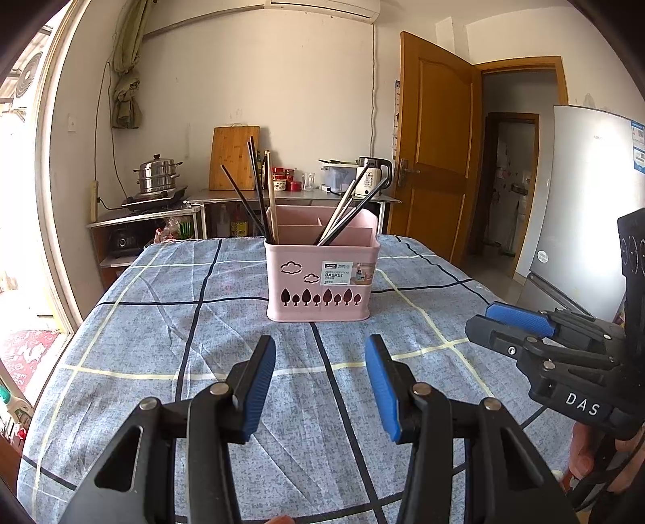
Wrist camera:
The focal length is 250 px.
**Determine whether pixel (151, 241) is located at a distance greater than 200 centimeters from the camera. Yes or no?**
No.

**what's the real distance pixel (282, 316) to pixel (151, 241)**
Looks like 126 centimeters.

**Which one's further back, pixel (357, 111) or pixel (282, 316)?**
Pixel (357, 111) is the farther one.

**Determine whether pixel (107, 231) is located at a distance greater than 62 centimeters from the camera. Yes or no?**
Yes.

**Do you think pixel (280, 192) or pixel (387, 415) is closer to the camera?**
Pixel (387, 415).

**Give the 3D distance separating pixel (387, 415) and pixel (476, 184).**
About 209 centimeters apart.

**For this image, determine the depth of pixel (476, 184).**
Around 158 centimeters.

